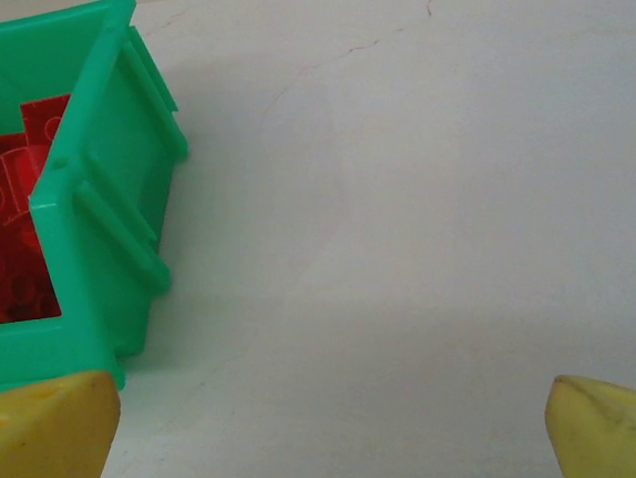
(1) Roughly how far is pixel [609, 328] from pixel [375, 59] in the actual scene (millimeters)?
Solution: Close to 209mm.
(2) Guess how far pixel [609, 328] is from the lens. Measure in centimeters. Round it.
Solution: Approximately 15cm.
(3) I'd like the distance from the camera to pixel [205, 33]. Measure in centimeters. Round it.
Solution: Roughly 35cm.
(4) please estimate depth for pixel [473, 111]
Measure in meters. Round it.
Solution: Estimated at 0.23m.
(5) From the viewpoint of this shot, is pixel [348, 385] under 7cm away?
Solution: No
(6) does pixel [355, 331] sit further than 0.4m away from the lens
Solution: No
